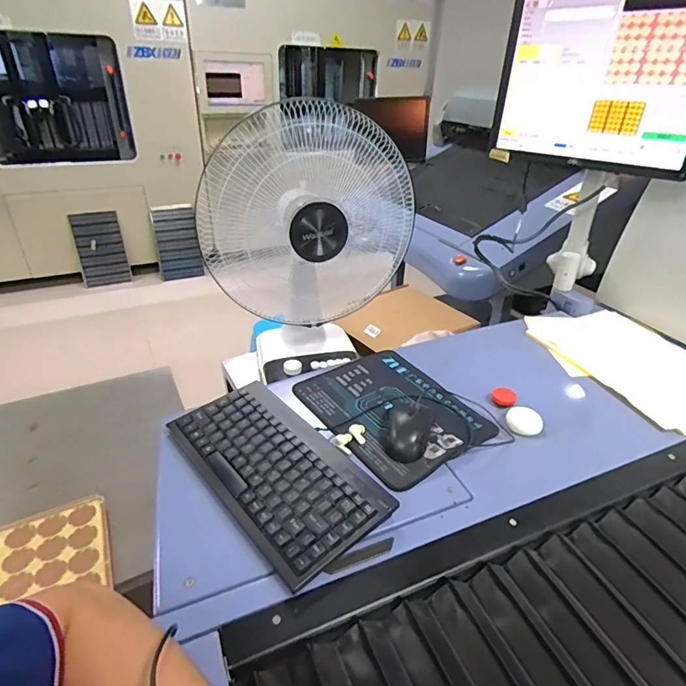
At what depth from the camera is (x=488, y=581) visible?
1.497ft

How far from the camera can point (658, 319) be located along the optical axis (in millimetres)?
879

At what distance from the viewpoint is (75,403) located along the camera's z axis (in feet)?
3.623

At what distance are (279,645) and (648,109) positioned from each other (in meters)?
0.955

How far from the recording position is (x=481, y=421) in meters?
0.652

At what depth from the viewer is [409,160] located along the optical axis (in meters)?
2.250

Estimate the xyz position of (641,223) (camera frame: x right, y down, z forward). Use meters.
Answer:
(0.596, -0.238, 0.889)

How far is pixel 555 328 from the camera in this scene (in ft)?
2.873

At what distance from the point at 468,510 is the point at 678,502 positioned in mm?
271

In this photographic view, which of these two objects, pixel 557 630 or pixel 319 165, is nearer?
pixel 557 630

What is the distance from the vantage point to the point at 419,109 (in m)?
2.186

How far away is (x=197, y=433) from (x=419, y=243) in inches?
51.50

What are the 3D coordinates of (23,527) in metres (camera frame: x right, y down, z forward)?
(-0.553, 0.320, 0.772)

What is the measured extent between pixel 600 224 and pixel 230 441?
1.630 meters

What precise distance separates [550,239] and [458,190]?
0.824m

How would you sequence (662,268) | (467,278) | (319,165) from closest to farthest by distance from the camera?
(662,268), (319,165), (467,278)

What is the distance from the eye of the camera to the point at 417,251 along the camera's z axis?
1.711 metres

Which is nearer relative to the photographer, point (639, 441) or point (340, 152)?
point (639, 441)

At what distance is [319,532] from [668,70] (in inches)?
34.92

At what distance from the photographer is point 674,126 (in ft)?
2.437

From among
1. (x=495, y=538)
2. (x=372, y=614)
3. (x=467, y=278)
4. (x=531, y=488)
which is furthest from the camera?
(x=467, y=278)

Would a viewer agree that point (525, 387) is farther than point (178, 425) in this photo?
Yes

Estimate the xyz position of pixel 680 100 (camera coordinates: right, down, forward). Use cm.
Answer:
(55.2, -39.6, 72.9)
